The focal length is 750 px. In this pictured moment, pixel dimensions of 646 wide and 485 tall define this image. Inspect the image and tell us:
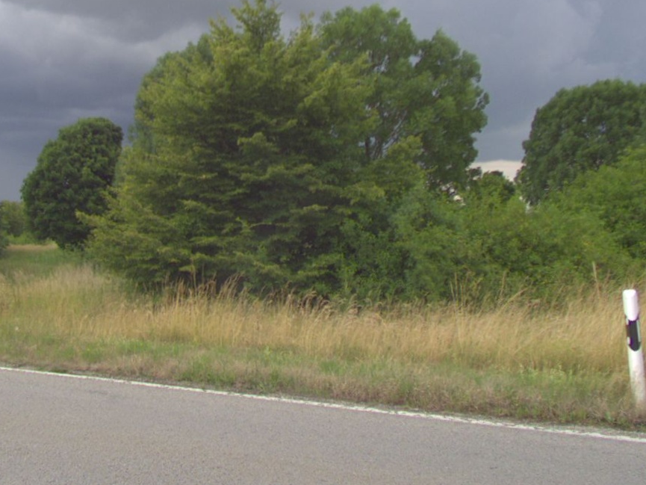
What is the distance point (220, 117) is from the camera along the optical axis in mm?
14455

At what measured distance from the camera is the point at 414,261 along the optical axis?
46.9 ft

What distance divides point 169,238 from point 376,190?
13.6 feet

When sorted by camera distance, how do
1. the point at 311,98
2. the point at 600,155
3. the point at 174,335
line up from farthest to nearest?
the point at 600,155
the point at 311,98
the point at 174,335

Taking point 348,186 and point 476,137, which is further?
point 476,137

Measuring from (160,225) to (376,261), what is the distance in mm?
4276

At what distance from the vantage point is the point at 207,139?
16.0 metres

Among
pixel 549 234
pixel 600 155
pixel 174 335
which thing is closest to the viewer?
pixel 174 335

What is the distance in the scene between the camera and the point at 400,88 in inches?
832

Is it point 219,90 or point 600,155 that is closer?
point 219,90

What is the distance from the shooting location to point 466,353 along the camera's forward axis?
892 centimetres

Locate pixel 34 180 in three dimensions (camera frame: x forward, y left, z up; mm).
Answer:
(48836, 19799, 4143)

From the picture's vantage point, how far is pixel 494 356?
8.92 metres

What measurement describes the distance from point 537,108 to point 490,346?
36.5m

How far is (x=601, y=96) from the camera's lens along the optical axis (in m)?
41.2

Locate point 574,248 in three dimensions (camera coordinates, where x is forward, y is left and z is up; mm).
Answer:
(15667, -4706, -88)

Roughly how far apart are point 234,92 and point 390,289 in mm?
4724

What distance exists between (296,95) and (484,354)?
315 inches

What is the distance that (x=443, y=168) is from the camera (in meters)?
21.9

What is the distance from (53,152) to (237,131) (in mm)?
36234

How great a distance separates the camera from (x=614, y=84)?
4089 cm

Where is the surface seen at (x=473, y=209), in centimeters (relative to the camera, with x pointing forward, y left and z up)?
(1672, -309, 69)

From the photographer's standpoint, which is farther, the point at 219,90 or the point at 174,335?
the point at 219,90
